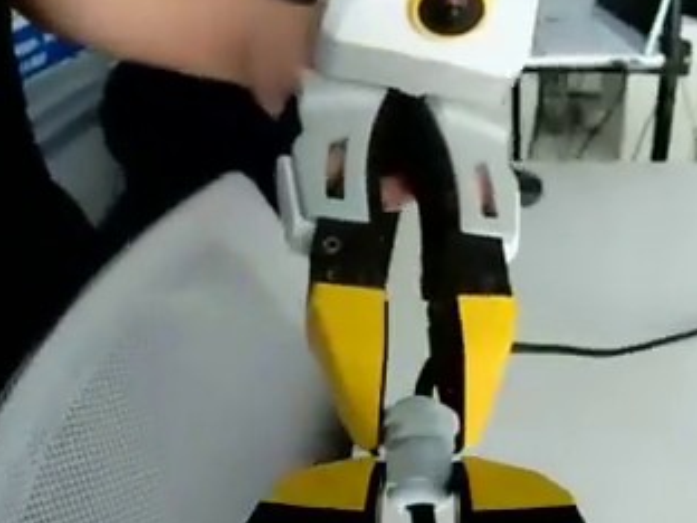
How far is pixel column 72, row 512 to pixel column 519, row 273, in cm? Leave out the unit.
Answer:
40.3
In this image, which is closer: pixel column 72, row 512 or pixel column 588, row 457?
Answer:
pixel column 72, row 512
How far off is pixel column 407, row 94 from whoever took this picture, in cm? Leave out the unit.
Answer:
17.0
